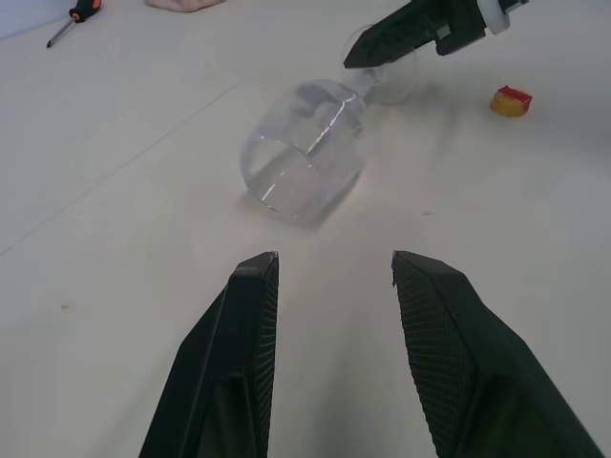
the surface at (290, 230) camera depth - 0.232 metres
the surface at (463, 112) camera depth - 0.308 metres
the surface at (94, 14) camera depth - 0.558 metres
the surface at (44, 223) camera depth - 0.248 metres
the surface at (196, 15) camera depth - 0.528 metres
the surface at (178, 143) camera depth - 0.304 metres
